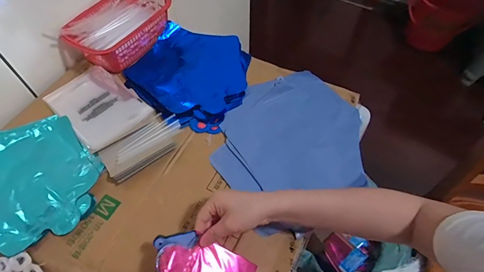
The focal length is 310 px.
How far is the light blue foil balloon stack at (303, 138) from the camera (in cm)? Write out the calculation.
Endpoints: (210, 156), (360, 156)
Physical span ~ 26.5 cm
Span in the image = 360 - 210 = 150 px
Distance = focal length * physical span / span in the image = 310 * 26.5 / 150 = 54.8 cm
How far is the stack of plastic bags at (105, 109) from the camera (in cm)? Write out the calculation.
Endpoints: (75, 77), (128, 134)
Physical span ~ 14.8 cm
Span in the image = sqrt((128 - 75)**2 + (134 - 77)**2) = 78 px
Distance = focal length * physical span / span in the image = 310 * 14.8 / 78 = 58.8 cm
